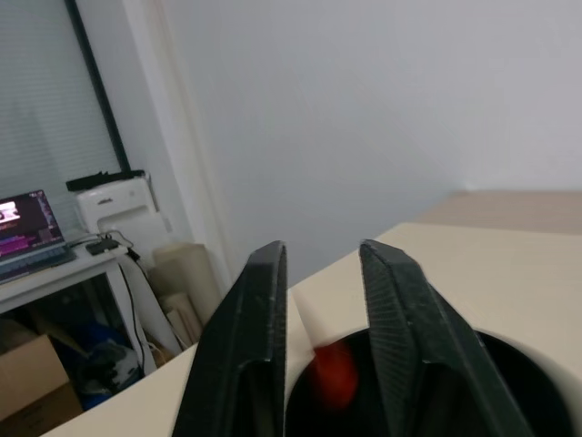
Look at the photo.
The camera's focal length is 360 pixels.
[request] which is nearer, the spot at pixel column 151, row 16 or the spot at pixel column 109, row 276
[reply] the spot at pixel column 109, row 276
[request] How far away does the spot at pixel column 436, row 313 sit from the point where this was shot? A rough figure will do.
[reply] 7 cm
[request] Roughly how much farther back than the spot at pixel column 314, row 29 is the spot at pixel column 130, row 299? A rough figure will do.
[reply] 28 cm
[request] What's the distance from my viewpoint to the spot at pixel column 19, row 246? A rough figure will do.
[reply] 110 cm
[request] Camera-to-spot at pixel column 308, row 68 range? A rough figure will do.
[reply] 85 cm
